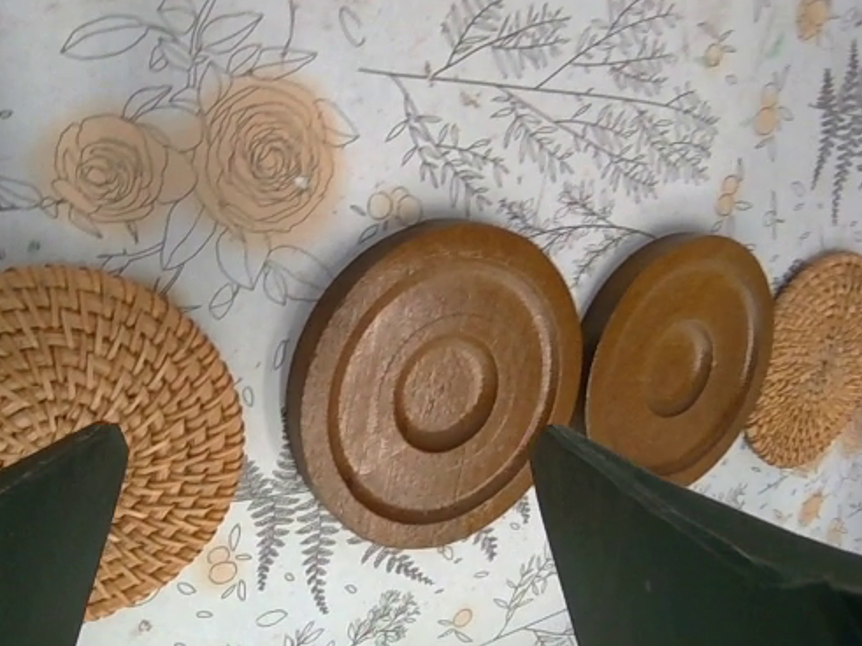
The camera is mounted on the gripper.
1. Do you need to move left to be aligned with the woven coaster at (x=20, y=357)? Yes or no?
yes
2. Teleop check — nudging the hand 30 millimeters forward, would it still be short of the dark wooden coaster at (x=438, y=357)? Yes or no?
yes
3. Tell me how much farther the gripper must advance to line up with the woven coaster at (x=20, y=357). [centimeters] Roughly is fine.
2 centimeters
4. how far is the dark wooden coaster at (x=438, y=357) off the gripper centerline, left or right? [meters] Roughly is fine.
right 0.03 meters
